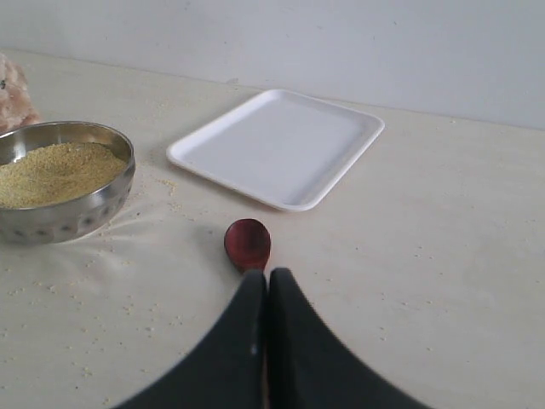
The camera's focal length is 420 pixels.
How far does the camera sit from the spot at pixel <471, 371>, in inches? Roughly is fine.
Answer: 12 inches
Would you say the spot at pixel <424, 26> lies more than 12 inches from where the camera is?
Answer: Yes
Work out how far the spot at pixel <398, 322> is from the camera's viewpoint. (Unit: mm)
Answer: 329 millimetres
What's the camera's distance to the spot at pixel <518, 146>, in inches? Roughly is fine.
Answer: 23 inches
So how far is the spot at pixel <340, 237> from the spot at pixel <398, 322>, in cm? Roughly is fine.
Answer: 10 centimetres
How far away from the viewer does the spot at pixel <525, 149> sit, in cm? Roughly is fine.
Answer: 58 centimetres
